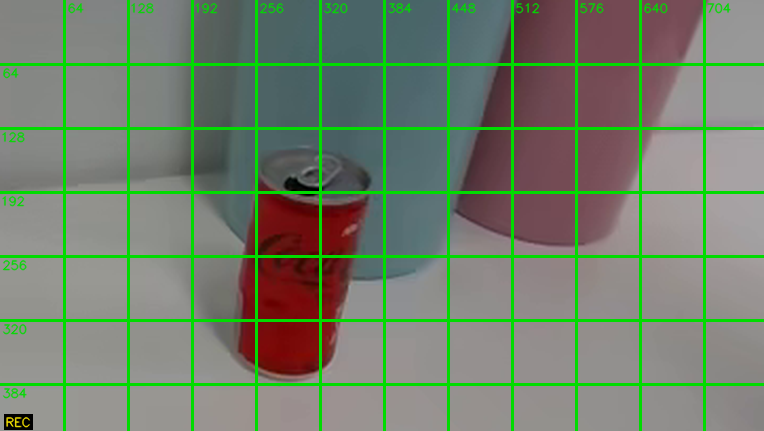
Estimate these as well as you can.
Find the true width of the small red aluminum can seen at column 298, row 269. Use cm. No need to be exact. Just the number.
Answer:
5
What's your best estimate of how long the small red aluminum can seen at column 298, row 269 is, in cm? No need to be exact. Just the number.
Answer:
11
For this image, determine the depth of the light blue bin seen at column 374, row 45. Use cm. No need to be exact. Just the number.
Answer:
42
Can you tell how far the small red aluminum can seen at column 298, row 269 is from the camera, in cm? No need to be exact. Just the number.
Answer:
37
